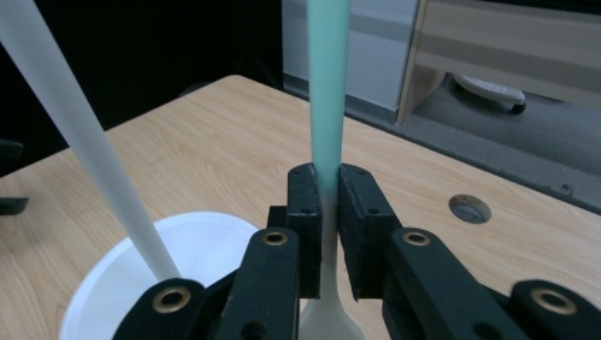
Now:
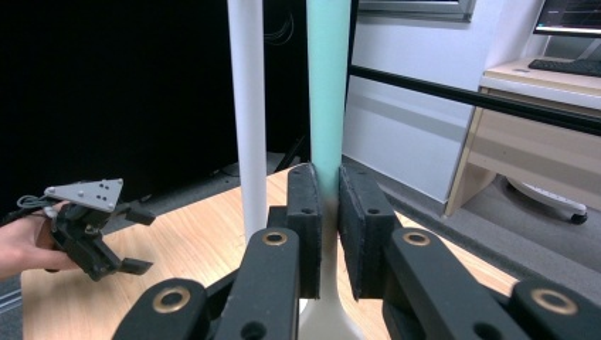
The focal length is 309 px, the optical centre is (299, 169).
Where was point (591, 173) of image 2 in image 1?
[531, 57]
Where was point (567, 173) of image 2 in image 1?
[509, 61]
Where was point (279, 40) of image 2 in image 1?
out of view
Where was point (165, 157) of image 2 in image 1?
hidden
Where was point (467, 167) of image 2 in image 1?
[415, 70]
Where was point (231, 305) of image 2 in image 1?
on the gripper
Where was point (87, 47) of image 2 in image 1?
out of view
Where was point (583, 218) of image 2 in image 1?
[522, 108]
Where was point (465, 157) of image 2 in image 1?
[412, 59]
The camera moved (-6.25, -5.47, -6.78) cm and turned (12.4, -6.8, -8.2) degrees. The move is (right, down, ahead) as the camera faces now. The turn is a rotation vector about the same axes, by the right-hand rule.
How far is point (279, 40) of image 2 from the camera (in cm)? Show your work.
Same point in image 1: out of view, so can't triangulate
Depth: about 159.0 cm
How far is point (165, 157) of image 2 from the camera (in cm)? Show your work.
Same point in image 1: hidden, so can't triangulate
Depth: about 151.5 cm
